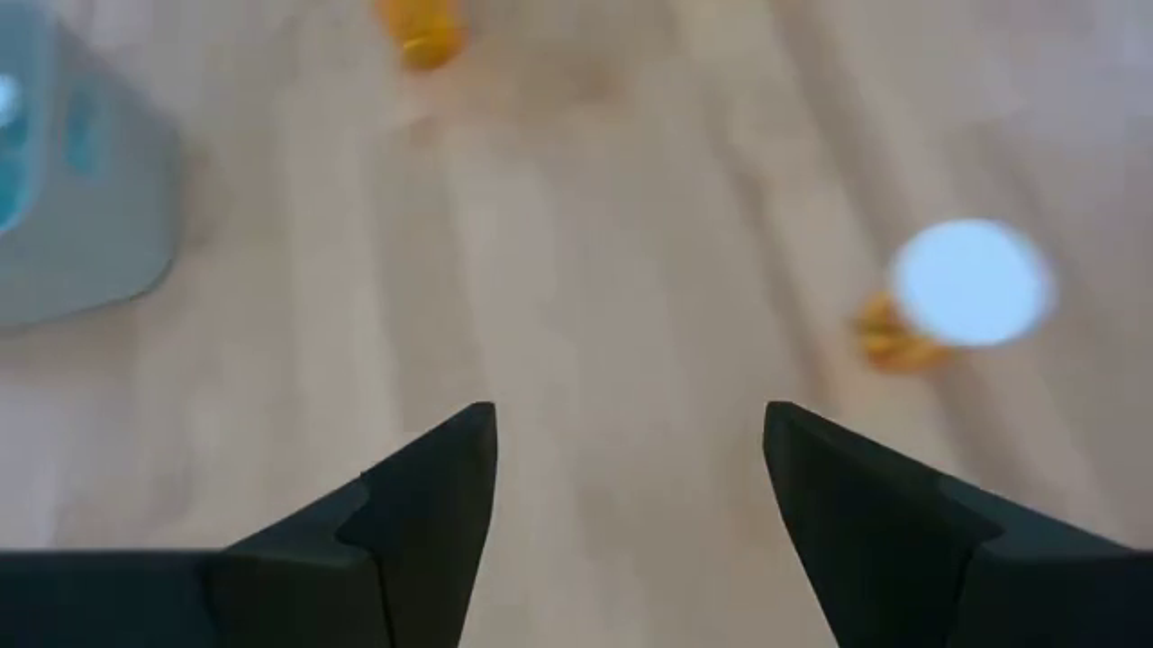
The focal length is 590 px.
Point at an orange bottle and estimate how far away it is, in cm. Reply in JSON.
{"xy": [426, 47], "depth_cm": 32.3}
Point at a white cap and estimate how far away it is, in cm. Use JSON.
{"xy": [975, 290], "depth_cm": 19.1}
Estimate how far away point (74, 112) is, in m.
0.274
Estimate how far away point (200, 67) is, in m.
0.361
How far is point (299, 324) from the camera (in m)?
0.300
